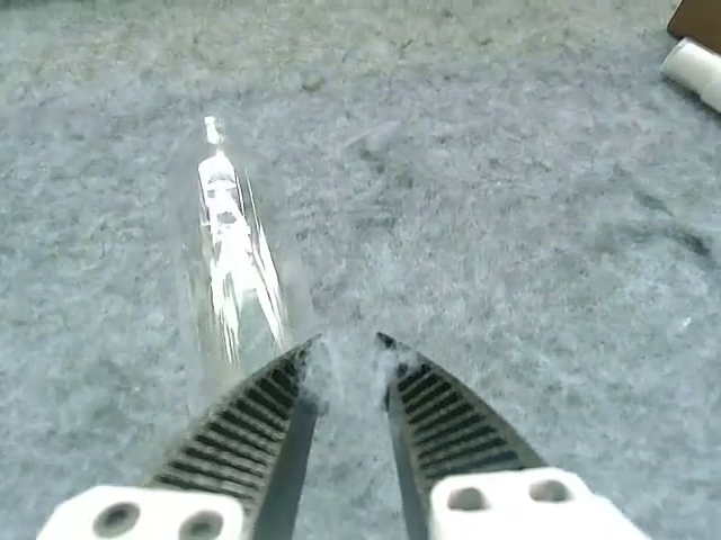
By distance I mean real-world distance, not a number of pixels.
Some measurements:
need distance the point at <442, 174> to the point at <701, 475>
Answer:
The actual distance between the point at <442, 174> and the point at <701, 475> is close to 143 millimetres.
need distance the point at <410, 277> to the point at <523, 421>
Answer:
The actual distance between the point at <410, 277> and the point at <523, 421> is close to 65 millimetres.
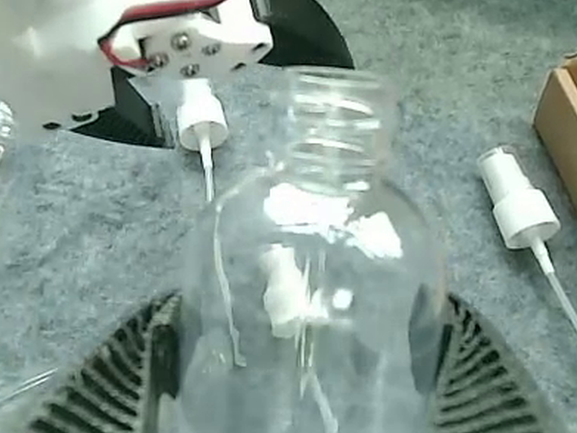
need distance the point at <421, 149> to the point at <136, 283>
Answer:
The actual distance between the point at <421, 149> and the point at <136, 283> is close to 143 millimetres.
need distance the point at <211, 5> to the point at <135, 387>
Answer:
The actual distance between the point at <211, 5> and the point at <135, 387> is close to 101 millimetres.
